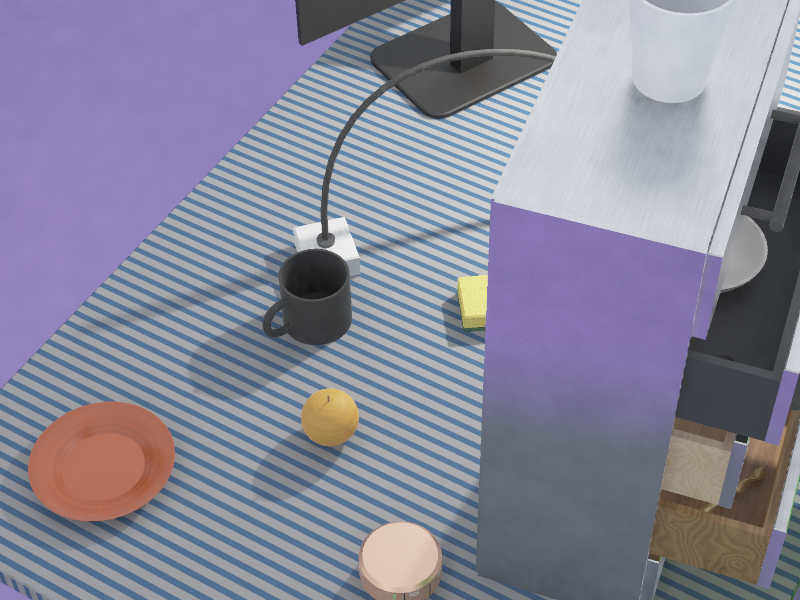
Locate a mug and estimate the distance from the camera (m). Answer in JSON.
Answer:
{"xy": [312, 282], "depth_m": 1.846}

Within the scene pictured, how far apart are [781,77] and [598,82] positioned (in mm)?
178

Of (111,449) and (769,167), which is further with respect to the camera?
(111,449)

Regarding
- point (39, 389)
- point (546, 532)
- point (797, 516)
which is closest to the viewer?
point (546, 532)

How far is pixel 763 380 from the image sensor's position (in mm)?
1252

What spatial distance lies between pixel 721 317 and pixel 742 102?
0.22 meters

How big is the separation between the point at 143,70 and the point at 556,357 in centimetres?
211.9

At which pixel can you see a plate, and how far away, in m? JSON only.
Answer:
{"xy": [101, 461], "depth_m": 1.700}

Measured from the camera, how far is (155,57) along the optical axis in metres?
3.27

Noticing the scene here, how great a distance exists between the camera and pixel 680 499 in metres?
1.52

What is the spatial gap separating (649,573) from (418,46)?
91.7cm

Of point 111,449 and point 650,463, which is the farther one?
point 111,449

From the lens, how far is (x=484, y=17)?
2.07 metres

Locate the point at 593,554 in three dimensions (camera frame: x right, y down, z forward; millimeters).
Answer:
(187, 245, 1499)

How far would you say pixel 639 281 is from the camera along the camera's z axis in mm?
1202

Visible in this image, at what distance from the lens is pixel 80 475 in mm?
1689

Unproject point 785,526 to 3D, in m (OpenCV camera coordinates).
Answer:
(0.344, 0.202, 1.387)

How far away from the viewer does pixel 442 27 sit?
7.143 ft

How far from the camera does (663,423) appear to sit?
131.7 cm
